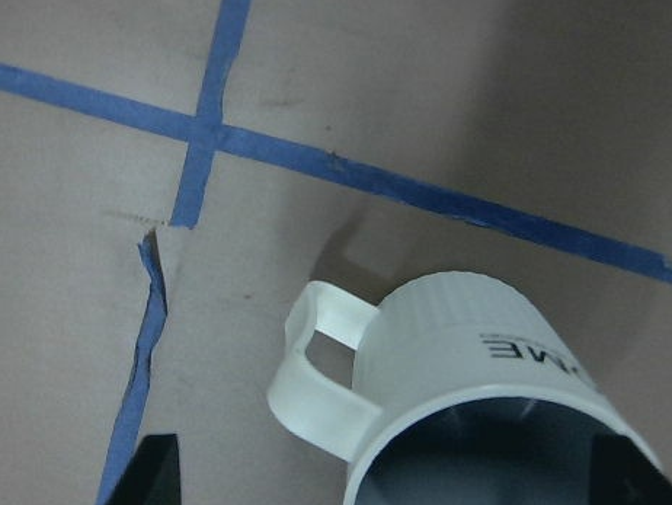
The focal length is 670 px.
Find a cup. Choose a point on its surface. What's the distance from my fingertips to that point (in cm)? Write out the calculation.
Where the fingertips would meet: pixel (380, 451), depth ≈ 16.0 cm
Cup: pixel (464, 424), depth ≈ 26.3 cm
Forward = object depth - fingertip depth = 26.3 - 16.0 = 10.3 cm
Right of the fingertips ≈ 4.1 cm
Down from the fingertips ≈ 2.6 cm
Total distance = √(forward² + right² + down²) = √(10.3² + 4.1² + 2.6²) = 11.4 cm
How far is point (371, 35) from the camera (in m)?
0.235
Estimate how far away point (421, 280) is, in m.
0.251
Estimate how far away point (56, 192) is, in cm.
25.2
